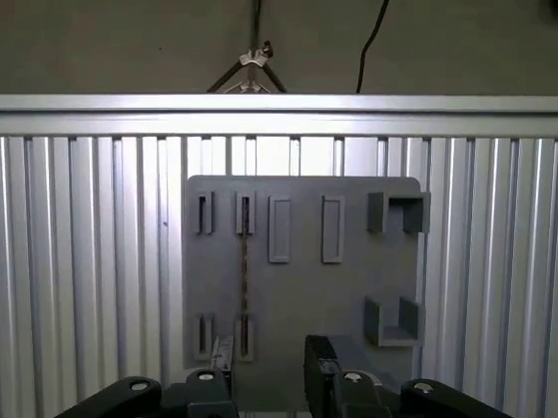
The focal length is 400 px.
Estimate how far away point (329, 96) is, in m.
0.348
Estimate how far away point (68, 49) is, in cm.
108.8
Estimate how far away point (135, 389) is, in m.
0.105
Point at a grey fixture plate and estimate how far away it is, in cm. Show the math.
Location: (332, 241)
Edge pixels: (185, 293), (415, 293)
Span in the image = 415 - 185 = 230 px
Real span: about 20.8 cm
Depth = focal length * real span / span in the image = 400 * 20.8 / 230 = 36.2 cm
